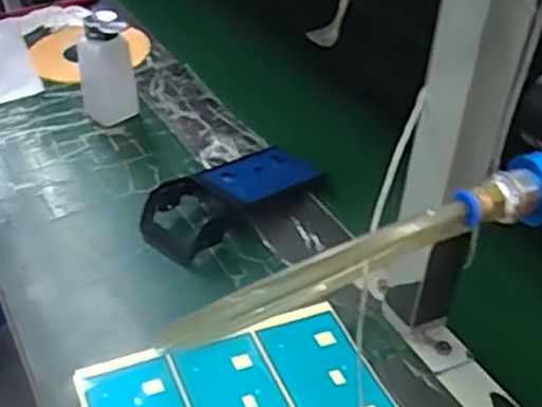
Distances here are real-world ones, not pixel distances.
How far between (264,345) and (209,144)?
0.32m

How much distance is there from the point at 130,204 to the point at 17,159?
16.5 centimetres

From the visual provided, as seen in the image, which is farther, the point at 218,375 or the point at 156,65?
the point at 156,65

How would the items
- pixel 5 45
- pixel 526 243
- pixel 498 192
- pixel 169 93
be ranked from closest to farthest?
1. pixel 498 192
2. pixel 526 243
3. pixel 169 93
4. pixel 5 45

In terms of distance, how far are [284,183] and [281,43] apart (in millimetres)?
245

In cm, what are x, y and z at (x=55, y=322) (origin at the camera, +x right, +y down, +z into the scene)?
(-19.1, 10.6, 63.4)

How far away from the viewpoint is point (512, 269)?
0.67 meters

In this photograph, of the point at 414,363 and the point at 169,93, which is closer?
the point at 414,363

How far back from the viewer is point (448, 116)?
51.9 centimetres

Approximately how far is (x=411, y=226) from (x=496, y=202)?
0.106ft

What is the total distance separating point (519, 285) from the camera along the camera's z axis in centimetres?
67.9

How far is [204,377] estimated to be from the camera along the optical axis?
1.896 feet

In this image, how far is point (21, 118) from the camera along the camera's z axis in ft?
2.94

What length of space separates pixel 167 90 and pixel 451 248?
483mm

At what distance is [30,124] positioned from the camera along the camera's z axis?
0.89m

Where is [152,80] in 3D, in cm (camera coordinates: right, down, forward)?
(-15.4, -16.0, 95.8)

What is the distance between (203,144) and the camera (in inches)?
33.75

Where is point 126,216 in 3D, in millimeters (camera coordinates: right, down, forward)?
(-153, 13, 768)

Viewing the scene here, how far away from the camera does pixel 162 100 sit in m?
0.93

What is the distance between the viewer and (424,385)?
23.98 inches

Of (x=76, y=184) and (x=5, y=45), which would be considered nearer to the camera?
(x=76, y=184)

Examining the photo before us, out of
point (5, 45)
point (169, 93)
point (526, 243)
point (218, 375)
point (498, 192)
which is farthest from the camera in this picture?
point (5, 45)

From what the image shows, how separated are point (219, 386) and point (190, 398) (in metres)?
0.02
